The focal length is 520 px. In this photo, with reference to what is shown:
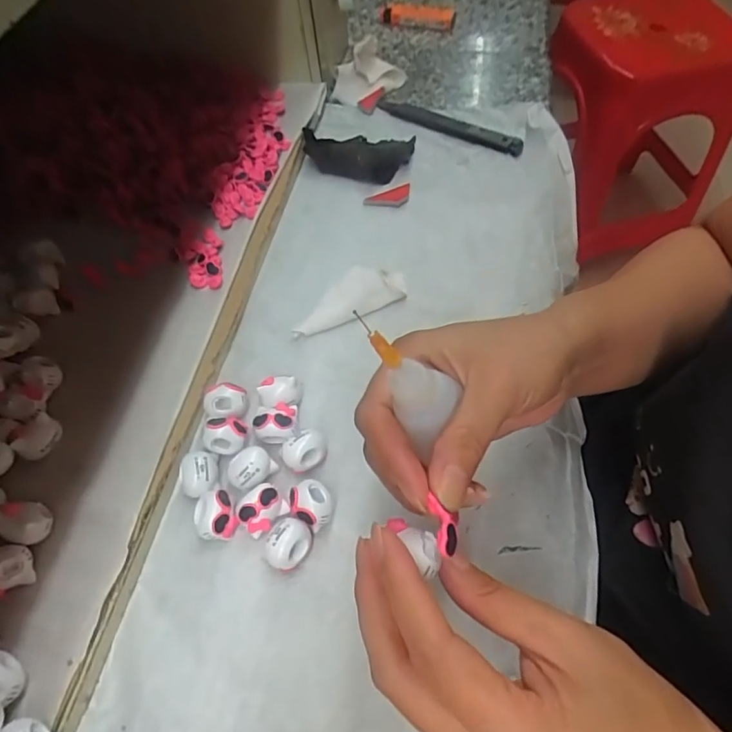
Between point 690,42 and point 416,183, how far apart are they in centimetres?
97.2

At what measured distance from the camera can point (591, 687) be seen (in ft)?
0.53

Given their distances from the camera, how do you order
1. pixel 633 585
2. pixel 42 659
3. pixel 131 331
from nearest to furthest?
pixel 42 659
pixel 633 585
pixel 131 331

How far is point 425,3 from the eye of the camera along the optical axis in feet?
2.00

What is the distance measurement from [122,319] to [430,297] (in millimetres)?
213

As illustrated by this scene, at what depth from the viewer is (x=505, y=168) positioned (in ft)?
1.41

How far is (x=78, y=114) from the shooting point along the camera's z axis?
1.386 ft

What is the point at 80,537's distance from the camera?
0.27 meters

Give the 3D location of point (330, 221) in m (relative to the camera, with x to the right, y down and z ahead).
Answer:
(-0.028, -0.113, 0.403)

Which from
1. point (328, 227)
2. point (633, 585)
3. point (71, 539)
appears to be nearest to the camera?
point (71, 539)

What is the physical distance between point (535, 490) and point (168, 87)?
1.416ft

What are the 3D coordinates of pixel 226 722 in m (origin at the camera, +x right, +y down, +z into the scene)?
(-0.064, 0.163, 0.237)

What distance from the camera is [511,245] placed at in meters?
0.39

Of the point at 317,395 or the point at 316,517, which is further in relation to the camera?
the point at 317,395

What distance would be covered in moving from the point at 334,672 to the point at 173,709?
7.5 cm

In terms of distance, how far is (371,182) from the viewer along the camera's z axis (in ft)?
1.38

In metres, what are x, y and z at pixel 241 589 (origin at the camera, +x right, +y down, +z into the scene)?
(-0.065, 0.116, 0.269)

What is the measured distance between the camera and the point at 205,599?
10.54 inches

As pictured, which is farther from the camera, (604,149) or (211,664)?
(604,149)

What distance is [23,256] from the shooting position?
36.3 centimetres

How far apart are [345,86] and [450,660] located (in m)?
0.48

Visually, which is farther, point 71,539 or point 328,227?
point 328,227

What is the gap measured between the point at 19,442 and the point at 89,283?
13.3 cm
